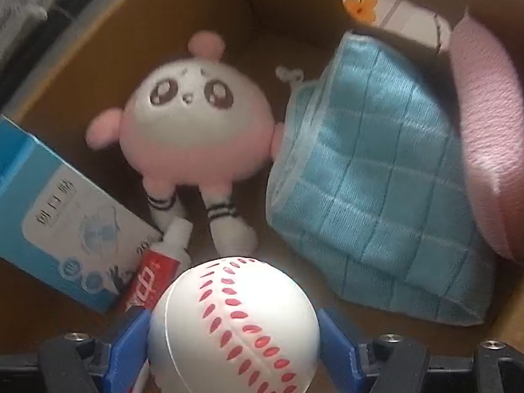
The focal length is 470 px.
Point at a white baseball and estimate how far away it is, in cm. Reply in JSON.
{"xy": [235, 342], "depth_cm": 11.2}
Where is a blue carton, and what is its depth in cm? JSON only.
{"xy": [44, 217], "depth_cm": 25.1}
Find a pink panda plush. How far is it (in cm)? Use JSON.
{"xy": [201, 141], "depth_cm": 25.7}
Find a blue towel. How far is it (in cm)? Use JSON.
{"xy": [369, 217], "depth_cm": 24.4}
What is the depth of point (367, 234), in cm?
24.0
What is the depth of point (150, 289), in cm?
26.9
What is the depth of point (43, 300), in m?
0.31
